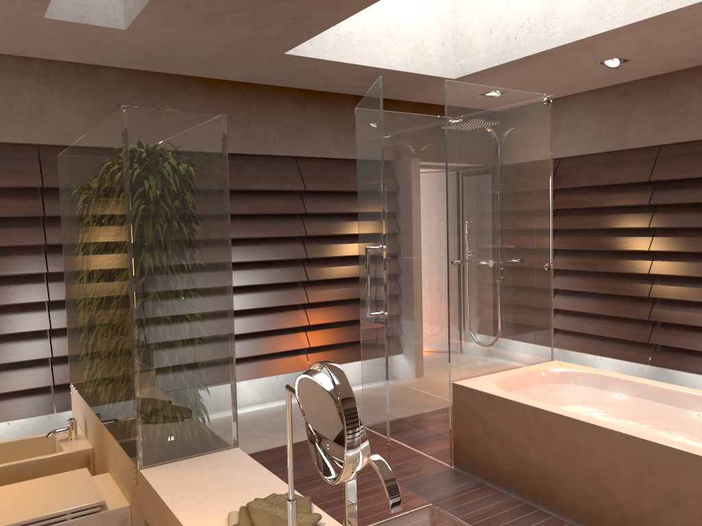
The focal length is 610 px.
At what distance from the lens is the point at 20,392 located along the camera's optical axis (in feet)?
13.3

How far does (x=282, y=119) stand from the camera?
5011 mm

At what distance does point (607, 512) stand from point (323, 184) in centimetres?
336

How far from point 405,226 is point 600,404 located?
1.78 m

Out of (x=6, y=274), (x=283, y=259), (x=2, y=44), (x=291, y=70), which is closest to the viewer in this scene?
(x=2, y=44)

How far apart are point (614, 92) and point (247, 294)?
3555 mm

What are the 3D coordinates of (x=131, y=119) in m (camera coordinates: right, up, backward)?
(-0.71, 0.46, -1.97)

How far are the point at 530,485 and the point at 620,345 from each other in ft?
8.91

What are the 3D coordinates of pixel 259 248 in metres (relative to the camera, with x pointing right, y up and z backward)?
(-0.74, 0.11, -4.91)

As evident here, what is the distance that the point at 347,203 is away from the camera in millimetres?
5342

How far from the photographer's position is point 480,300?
3.58 m

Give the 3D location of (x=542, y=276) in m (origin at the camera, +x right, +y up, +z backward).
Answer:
(1.22, -0.09, -3.87)

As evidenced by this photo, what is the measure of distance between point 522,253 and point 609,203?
1939mm

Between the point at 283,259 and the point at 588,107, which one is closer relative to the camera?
the point at 283,259

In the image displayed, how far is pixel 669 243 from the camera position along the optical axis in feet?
15.9

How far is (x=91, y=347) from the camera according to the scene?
2.64m

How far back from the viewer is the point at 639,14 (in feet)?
11.0

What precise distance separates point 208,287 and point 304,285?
3056 mm

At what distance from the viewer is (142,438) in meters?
2.02

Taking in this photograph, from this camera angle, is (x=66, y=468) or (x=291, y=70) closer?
(x=66, y=468)

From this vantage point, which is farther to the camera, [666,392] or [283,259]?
[283,259]

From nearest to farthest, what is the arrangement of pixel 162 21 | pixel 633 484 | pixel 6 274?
pixel 633 484 < pixel 162 21 < pixel 6 274

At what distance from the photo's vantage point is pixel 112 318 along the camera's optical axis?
7.38 feet
